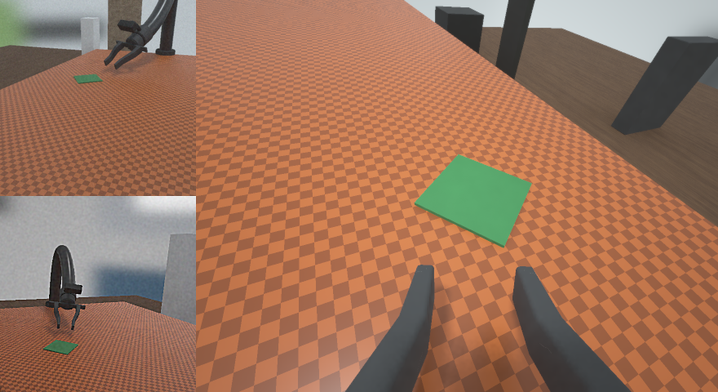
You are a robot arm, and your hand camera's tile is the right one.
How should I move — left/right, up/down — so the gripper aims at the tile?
Right: 0.8 cm, up: 1.2 cm.
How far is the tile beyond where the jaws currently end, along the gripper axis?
8.7 cm.
